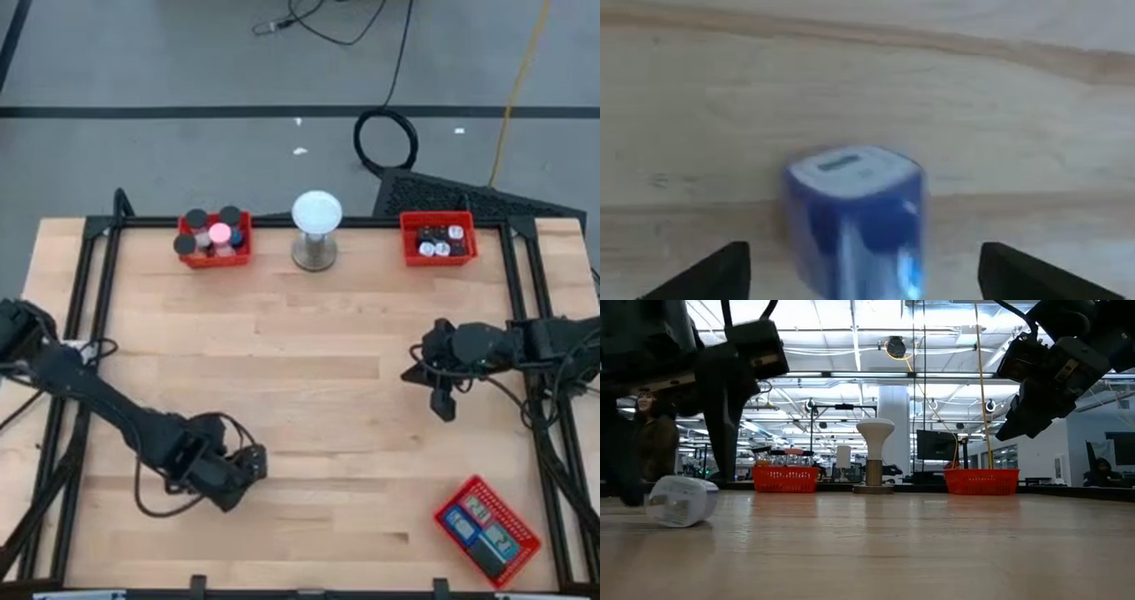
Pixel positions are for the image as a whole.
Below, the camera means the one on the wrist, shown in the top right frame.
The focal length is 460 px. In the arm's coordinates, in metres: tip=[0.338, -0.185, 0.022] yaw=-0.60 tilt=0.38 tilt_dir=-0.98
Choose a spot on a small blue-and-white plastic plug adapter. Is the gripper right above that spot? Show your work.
Small blue-and-white plastic plug adapter: at (856, 246)
Spot straight below the gripper: (864, 257)
Offset right in the picture ~ -0.004 m
Offset up in the picture ~ 0.008 m
Picture right, in the arm's axes = (cos(yaw), sin(yaw)) = (cos(-0.60), sin(-0.60)) = (0.825, -0.565)
Picture up, in the arm's axes = (-sin(yaw), cos(yaw)) = (0.565, 0.825)
Move = offset right * picture right + offset up * picture up = -0.004 * (0.825, -0.565) + 0.008 * (0.565, 0.825) = (0.001, 0.009) m
Target = tip + move = (0.338, -0.185) + (0.001, 0.009) = (0.339, -0.176) m
Distance to move = sqrt(0.001**2 + 0.009**2) = 0.009 m
Lined up (within 0.02 m)? 0.009 < 0.02, so yes
